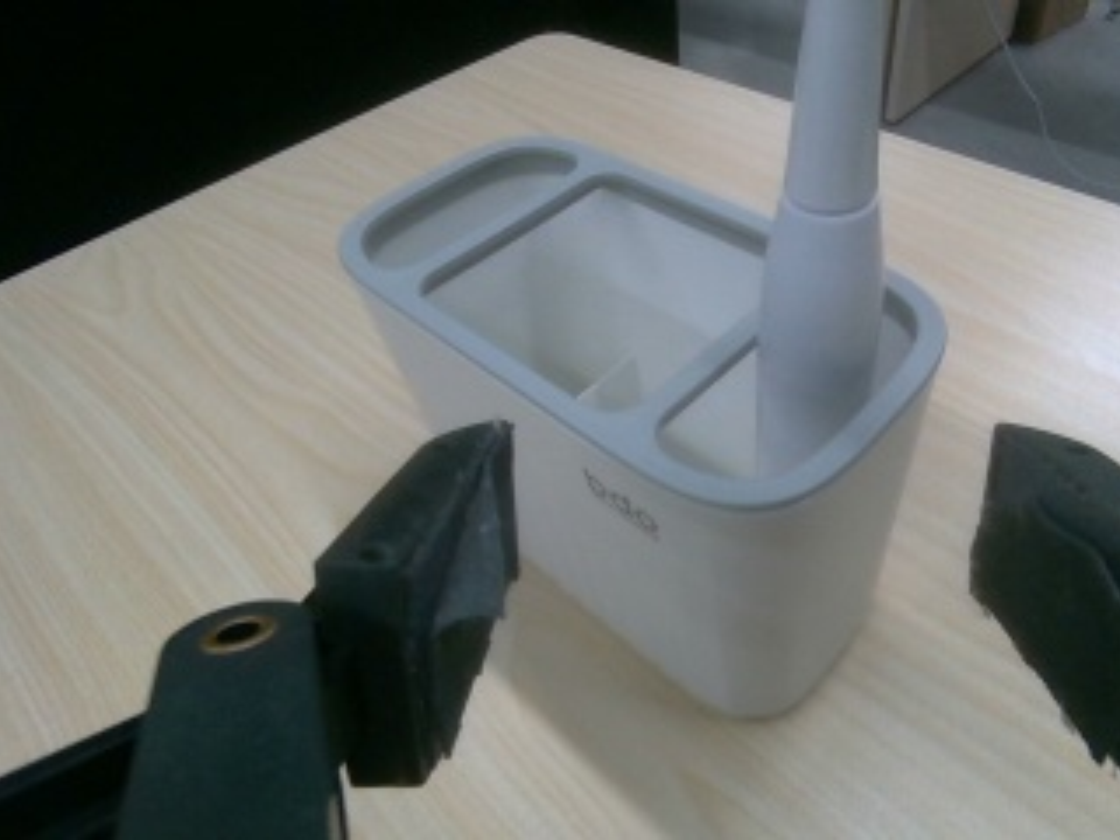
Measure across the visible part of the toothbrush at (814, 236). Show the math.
Physical span ~ 1.8 cm
Edge pixels: (772, 232), (880, 243)
Apparent span = sqrt((880 - 772)**2 + (243 - 232)**2) = 109 px
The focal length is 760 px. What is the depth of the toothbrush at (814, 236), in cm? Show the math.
Depth = focal length * physical span / apparent span = 760 * 1.8 / 109 = 12.6 cm
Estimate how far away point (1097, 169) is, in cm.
167.2
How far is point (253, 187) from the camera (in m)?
0.446
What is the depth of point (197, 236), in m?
0.415
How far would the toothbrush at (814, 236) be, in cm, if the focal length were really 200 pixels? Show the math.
Depth = focal length * physical span / apparent span = 200 * 1.8 / 109 = 3.3 cm
